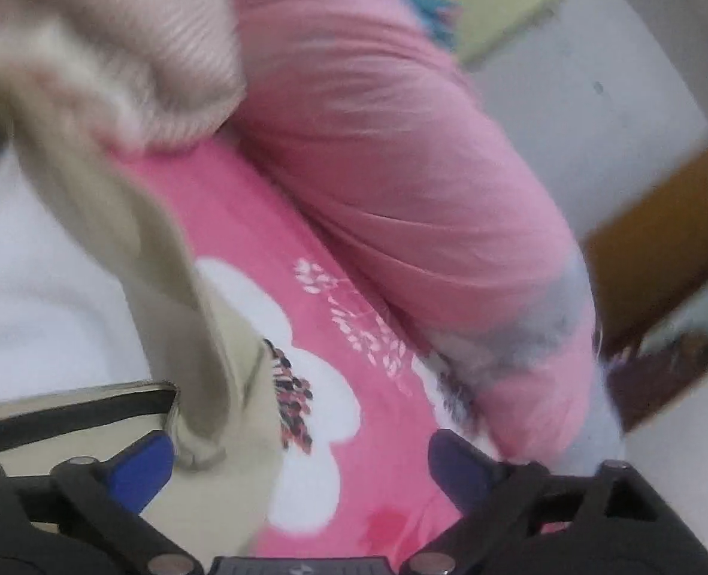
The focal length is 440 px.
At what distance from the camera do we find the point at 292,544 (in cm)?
23.8

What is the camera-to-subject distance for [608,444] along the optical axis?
68.6 cm

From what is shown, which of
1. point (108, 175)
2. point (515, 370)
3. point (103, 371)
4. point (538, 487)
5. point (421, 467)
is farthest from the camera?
point (515, 370)

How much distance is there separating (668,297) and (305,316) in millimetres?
2366

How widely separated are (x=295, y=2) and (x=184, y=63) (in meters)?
0.179

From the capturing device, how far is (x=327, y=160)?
0.496 metres

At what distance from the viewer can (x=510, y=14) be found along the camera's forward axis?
162.2 centimetres

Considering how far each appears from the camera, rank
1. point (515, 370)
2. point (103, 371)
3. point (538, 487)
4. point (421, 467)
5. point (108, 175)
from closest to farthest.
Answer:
point (538, 487) < point (103, 371) < point (108, 175) < point (421, 467) < point (515, 370)

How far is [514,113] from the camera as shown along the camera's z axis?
203.2 centimetres

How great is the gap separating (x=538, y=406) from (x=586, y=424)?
131 millimetres

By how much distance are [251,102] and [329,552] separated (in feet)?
1.529

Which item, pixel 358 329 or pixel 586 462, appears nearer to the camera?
pixel 358 329

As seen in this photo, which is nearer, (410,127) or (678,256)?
(410,127)

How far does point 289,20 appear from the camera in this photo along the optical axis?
439mm

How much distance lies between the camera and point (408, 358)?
0.566m

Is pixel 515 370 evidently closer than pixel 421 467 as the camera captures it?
No

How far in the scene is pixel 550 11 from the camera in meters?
1.812

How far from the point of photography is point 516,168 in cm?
52.4

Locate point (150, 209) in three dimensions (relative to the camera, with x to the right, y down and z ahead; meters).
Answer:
(-0.114, -0.046, 0.234)

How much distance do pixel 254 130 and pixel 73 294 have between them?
0.360 metres

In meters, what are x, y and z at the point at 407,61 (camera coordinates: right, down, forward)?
(0.064, -0.249, 0.451)

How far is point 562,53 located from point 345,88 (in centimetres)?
205.1

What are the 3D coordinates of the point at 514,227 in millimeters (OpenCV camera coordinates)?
(192, -73, 513)
